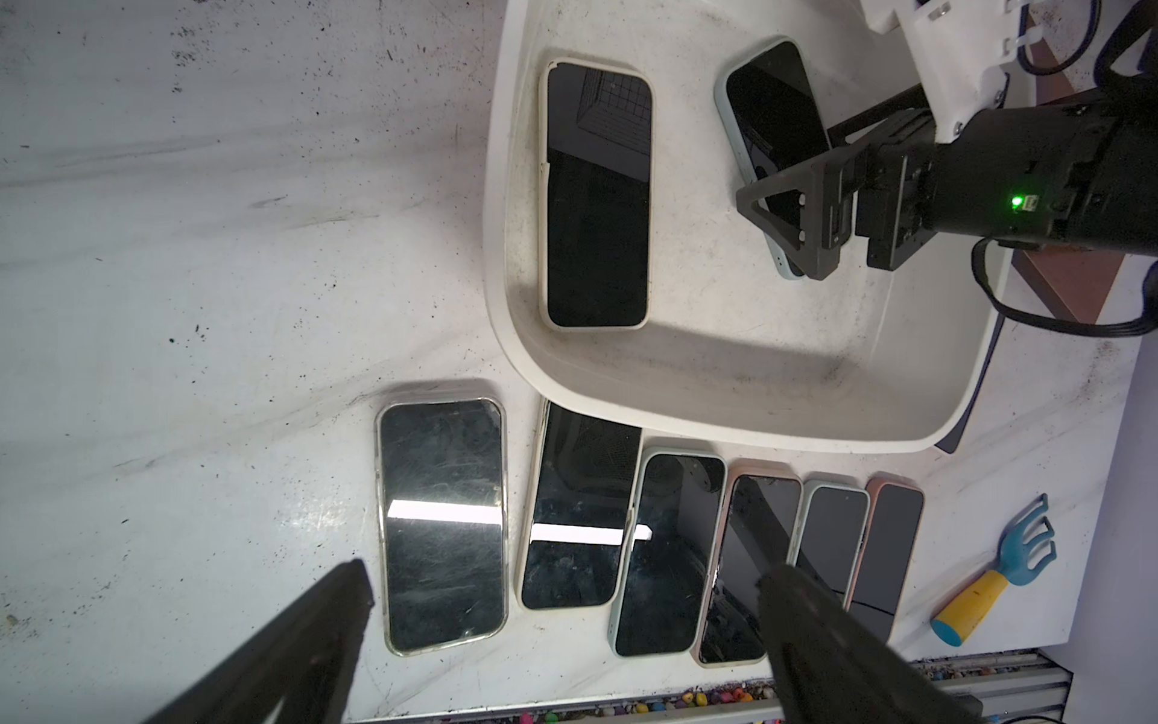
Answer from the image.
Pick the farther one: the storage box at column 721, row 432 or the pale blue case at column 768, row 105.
The pale blue case.
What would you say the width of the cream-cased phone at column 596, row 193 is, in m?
Roughly 0.068 metres.
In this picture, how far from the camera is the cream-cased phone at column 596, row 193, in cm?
Roughly 25.7 centimetres.
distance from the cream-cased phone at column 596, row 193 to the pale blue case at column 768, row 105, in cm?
Roughly 14.7 centimetres.
